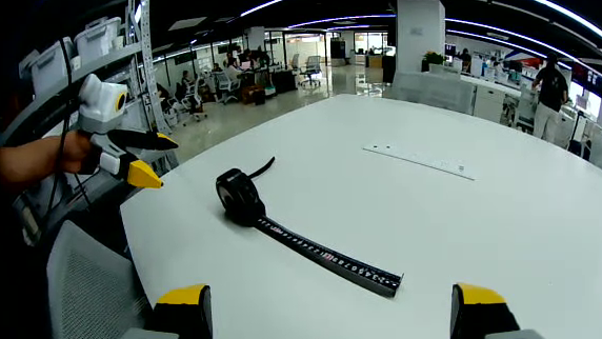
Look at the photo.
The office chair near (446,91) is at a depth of 36.6 in.
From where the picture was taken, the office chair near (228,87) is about 175.6 in away.
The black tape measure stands 3.1 in high.
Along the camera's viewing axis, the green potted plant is 114.8 in out.
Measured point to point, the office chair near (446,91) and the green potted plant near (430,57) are 107.3 in apart.
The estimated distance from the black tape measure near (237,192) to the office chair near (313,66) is 233.5 in.
